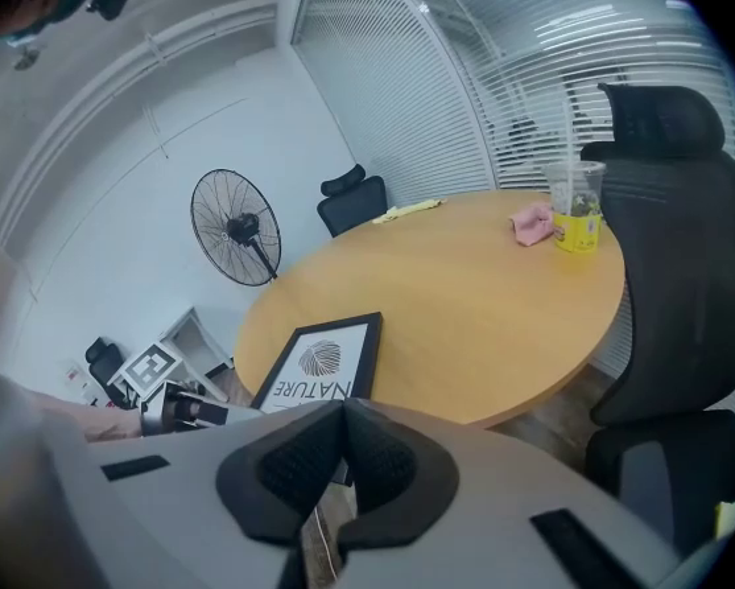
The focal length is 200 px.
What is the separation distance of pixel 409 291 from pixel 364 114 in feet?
4.359

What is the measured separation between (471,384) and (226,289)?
1911mm

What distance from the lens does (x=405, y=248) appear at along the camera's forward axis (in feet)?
1.515

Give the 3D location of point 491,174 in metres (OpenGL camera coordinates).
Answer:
(0.503, 0.473, -0.677)

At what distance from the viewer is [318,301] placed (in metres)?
0.404

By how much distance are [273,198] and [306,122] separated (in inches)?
27.28

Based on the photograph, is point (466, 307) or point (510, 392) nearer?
point (510, 392)

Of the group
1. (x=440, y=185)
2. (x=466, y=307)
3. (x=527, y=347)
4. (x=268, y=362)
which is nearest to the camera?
(x=527, y=347)

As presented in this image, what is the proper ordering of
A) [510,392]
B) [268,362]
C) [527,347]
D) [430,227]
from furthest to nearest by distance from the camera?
1. [430,227]
2. [268,362]
3. [527,347]
4. [510,392]

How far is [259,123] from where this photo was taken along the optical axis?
1183 millimetres

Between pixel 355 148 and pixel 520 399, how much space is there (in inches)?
66.52

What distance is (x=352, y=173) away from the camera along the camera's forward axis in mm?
1296

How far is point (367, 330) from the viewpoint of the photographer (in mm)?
254

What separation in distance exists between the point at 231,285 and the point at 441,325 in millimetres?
1824

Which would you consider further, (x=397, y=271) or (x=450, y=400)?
(x=397, y=271)

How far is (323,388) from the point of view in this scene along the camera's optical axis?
0.198m

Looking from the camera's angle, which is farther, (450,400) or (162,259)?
(162,259)

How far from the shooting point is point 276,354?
0.987ft

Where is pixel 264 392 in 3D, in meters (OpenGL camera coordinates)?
(-0.130, -0.127, -0.219)

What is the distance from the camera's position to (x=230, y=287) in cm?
152.1

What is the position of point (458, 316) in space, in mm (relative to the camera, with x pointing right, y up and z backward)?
(107, -25, -226)

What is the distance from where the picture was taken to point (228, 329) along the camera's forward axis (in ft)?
5.343

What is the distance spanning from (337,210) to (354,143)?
0.549 m
